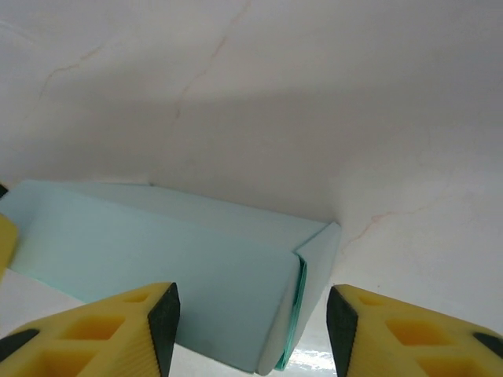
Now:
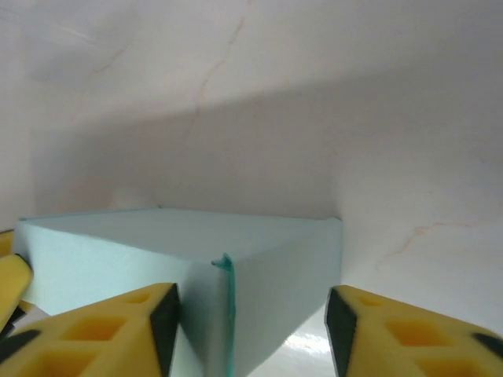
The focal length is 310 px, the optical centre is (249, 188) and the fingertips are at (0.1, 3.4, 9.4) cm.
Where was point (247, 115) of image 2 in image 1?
[234, 115]
